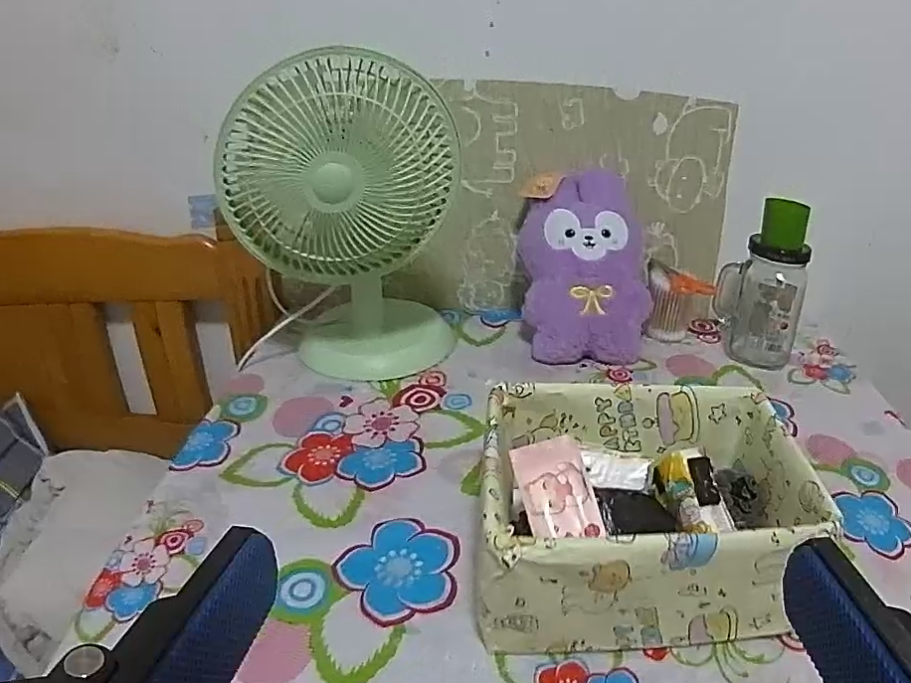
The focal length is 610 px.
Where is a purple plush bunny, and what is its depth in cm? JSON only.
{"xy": [587, 267], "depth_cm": 63.2}
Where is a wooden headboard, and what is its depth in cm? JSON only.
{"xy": [52, 320], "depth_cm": 71.4}
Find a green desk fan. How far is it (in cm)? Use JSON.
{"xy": [340, 201], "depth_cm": 47.4}
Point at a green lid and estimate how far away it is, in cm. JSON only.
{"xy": [786, 224], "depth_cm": 59.7}
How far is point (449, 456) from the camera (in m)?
0.500
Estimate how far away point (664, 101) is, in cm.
66.4
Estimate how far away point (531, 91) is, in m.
0.657
